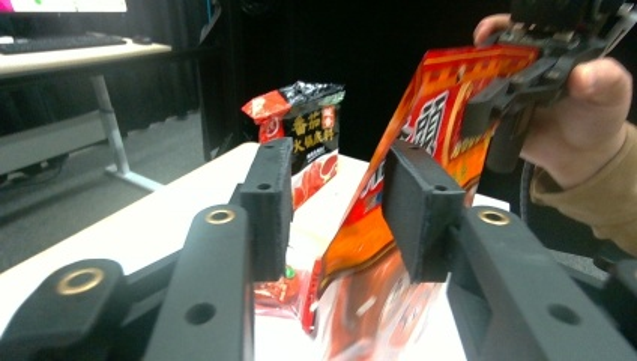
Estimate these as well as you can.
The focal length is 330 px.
### How far into the scene is the dark packet at pixel [311, 127], counting from the camera? Answer in a sentence.
In camera coordinates, the dark packet at pixel [311, 127] has a depth of 45.6 cm.

### How far into the scene is pixel [235, 253], counting from the camera? Answer in a sentence.
In camera coordinates, pixel [235, 253] has a depth of 6.2 cm.

### How far into the scene is pixel [202, 202], counting from the camera? Answer in a sentence.
In camera coordinates, pixel [202, 202] has a depth of 55.0 cm.

### How far into the scene is pixel [292, 271], counting from the camera? Answer in a sentence.
In camera coordinates, pixel [292, 271] has a depth of 39.6 cm.

### How far into the scene is pixel [281, 72], counting from the camera? Answer in a sentence.
In camera coordinates, pixel [281, 72] has a depth of 148.8 cm.

### How far into the scene is pixel [62, 128], counting from the camera? Answer in a sentence.
In camera coordinates, pixel [62, 128] has a depth of 153.4 cm.

